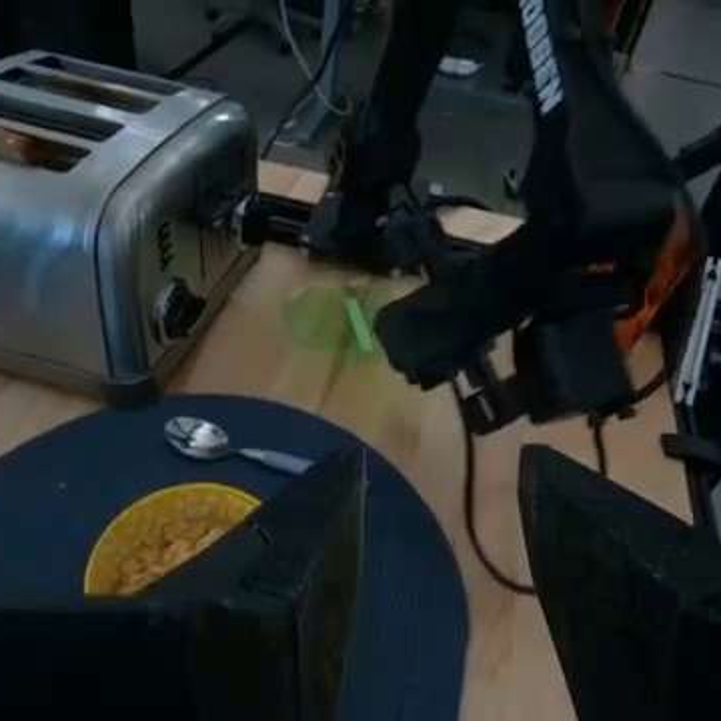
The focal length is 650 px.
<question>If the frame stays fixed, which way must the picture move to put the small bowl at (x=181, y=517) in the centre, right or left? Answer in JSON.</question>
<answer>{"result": "right"}</answer>
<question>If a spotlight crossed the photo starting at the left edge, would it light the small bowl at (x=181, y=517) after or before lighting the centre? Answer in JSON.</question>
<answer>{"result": "before"}</answer>
